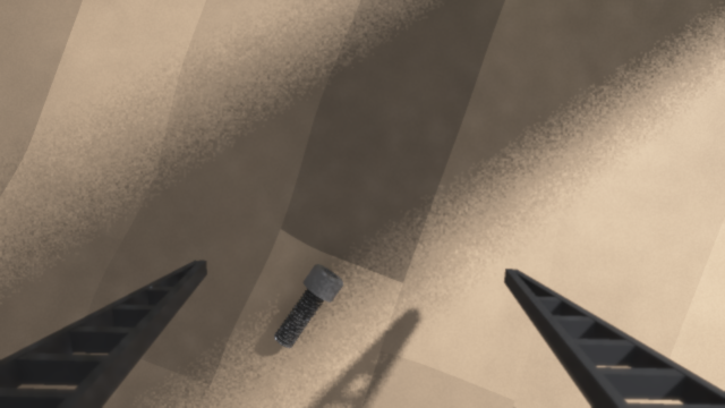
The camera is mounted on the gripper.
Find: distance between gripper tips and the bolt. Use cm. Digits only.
2.9
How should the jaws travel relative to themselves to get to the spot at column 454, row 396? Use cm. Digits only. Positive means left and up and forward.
[-3.5, -5.5, 1.5]
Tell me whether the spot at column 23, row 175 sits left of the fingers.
Yes
